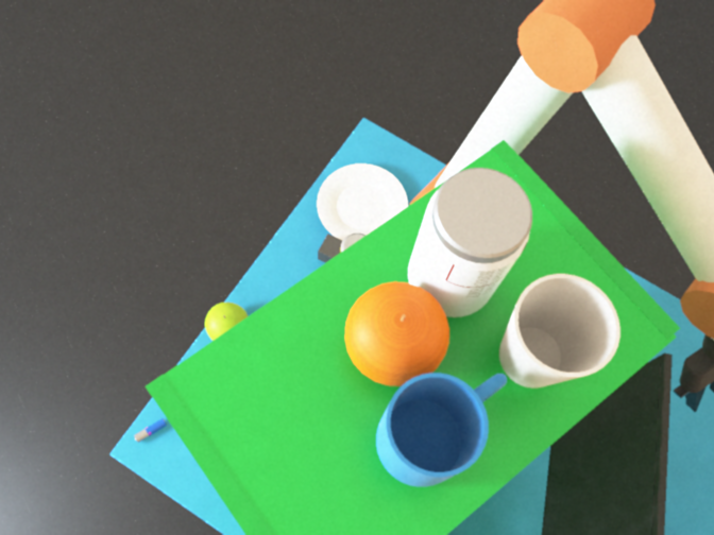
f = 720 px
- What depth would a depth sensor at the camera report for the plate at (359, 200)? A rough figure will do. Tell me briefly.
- About 1304 mm.
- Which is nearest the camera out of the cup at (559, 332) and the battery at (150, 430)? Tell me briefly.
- Should be the cup.
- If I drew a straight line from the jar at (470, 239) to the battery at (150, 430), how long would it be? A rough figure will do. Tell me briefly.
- It comes to 799 mm.
